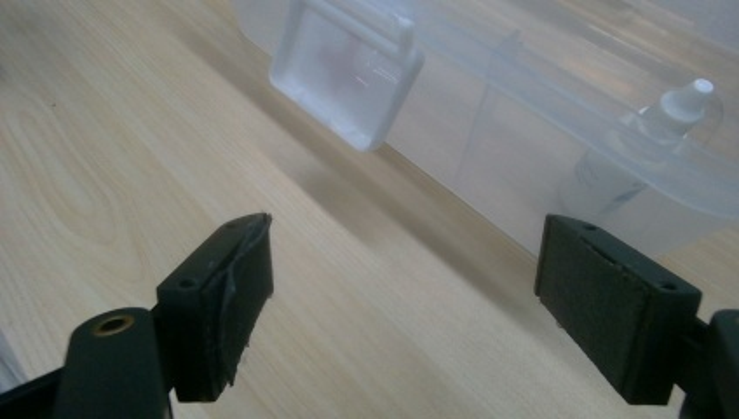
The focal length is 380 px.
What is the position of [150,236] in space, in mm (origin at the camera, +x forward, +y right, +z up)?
(208, -120, -14)

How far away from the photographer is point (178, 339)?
66 millimetres

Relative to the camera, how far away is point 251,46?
26.7cm

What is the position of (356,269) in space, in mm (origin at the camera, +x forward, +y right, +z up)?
(198, -6, -31)

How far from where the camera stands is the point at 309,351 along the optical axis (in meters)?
0.181

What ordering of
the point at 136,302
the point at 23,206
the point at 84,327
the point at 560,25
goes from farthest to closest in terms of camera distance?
the point at 560,25 → the point at 23,206 → the point at 136,302 → the point at 84,327

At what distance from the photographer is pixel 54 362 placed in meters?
0.182

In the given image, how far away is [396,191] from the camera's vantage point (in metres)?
0.218

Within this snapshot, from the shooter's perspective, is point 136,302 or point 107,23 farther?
point 107,23

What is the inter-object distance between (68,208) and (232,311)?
20.6 cm

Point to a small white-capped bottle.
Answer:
(644, 149)

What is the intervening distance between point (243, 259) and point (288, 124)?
6.84 inches

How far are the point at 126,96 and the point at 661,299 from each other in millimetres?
296

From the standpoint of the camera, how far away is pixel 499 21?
0.274 meters

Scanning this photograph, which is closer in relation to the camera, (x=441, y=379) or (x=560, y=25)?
(x=441, y=379)

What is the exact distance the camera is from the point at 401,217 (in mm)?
211

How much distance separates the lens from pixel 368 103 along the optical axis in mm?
159

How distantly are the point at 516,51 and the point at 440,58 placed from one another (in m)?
0.139
